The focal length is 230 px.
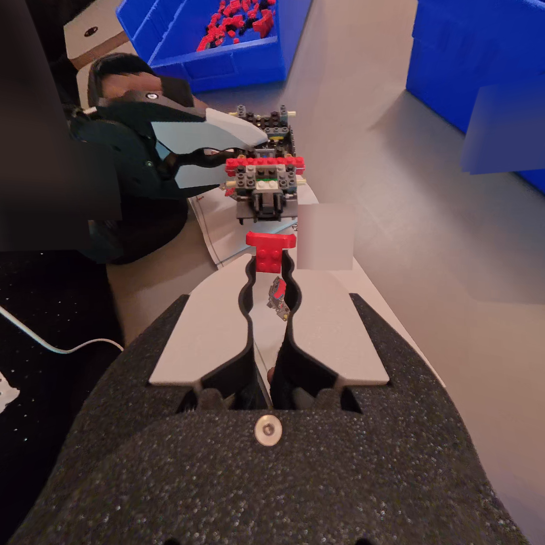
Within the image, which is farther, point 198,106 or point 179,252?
point 179,252

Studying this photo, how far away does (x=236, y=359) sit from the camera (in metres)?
0.07

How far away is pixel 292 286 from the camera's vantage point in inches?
3.94

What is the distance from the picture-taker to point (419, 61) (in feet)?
0.79

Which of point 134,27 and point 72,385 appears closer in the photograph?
point 72,385

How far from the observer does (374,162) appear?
25.2cm

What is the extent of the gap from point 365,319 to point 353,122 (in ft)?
0.94

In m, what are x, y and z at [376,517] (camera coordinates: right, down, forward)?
(0.018, 0.041, 0.039)

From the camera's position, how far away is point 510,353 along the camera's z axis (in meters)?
0.17

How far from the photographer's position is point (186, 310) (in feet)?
0.28

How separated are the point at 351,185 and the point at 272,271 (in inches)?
6.50

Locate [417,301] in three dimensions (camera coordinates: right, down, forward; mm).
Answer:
(125, 25, 197)

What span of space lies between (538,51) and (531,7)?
2.6 cm

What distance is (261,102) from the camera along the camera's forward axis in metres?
0.32

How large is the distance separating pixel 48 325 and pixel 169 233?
0.14 metres

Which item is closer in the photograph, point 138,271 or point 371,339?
point 371,339

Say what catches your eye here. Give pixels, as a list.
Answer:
- open instruction booklet [256, 324]

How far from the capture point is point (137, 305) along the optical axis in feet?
0.84
